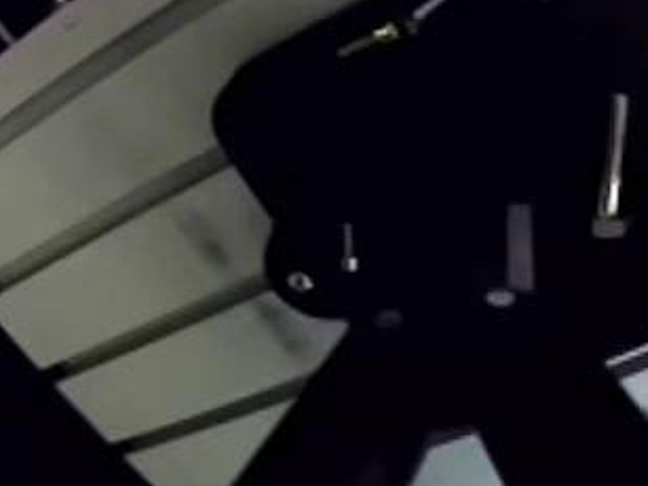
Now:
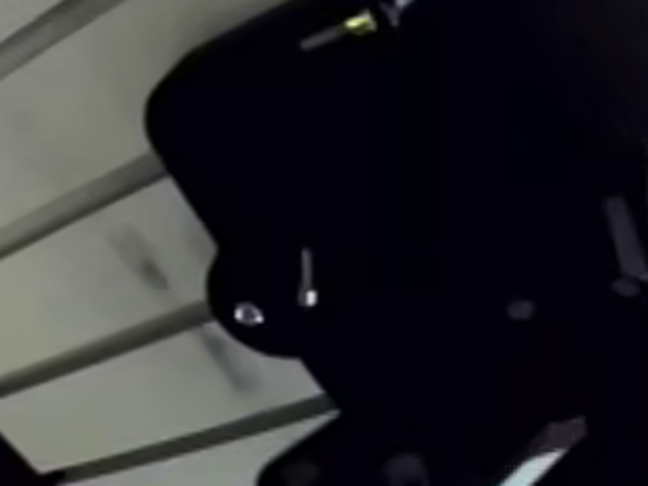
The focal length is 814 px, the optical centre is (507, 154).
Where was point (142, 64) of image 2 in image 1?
[205, 74]
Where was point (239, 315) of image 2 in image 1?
[292, 283]
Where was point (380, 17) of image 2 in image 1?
[402, 28]
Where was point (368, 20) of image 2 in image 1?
[391, 30]
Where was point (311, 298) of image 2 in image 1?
[353, 264]
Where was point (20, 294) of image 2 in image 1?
[98, 277]
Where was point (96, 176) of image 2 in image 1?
[167, 170]
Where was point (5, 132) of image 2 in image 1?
[86, 136]
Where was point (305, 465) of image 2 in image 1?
on the gripper
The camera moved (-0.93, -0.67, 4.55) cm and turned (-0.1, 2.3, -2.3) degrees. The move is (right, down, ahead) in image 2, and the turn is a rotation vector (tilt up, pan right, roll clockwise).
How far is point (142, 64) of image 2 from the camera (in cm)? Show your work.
In image 1: (205, 74)
Lens distortion: too large to triangulate
Depth by eye ~ 20.4 cm
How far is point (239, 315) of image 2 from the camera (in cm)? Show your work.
In image 1: (292, 283)
Lens distortion: too large to triangulate
Depth by eye ~ 23.0 cm
